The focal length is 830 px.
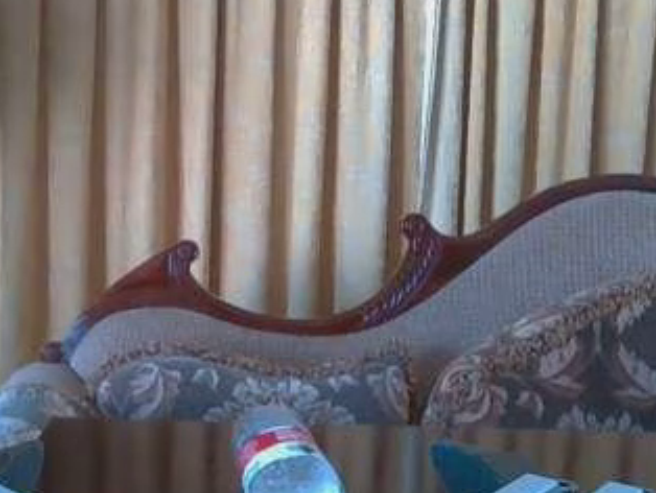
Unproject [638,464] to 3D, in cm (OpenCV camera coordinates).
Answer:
(27.0, 19.3, 76.8)

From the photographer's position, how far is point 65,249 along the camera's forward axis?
2.46 metres

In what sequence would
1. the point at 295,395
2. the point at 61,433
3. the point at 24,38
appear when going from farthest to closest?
the point at 24,38 > the point at 295,395 > the point at 61,433

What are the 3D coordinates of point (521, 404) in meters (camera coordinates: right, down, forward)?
(0.393, 0.328, 1.774)

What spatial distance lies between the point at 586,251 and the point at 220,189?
1049 mm

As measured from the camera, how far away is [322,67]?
250.6cm

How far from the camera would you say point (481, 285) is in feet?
6.72

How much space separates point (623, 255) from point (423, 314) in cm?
47.7

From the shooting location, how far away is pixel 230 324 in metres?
1.96

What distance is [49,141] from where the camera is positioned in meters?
2.42

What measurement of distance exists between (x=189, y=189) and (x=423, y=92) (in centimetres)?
76.0

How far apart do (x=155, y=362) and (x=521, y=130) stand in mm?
1465

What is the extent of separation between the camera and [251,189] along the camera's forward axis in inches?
98.26

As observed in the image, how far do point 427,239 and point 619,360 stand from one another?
19.79 inches

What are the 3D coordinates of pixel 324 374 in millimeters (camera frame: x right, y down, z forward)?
(-10, 283, 1822)

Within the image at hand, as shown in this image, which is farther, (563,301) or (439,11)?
(439,11)

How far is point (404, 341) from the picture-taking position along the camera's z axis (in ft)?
6.50

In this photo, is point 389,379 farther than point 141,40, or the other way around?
point 141,40

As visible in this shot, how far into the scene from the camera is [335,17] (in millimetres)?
2509

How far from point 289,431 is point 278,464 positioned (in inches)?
1.43

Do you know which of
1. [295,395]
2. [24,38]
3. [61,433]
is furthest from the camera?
[24,38]

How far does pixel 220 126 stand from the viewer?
2.49 m

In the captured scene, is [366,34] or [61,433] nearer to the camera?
[61,433]
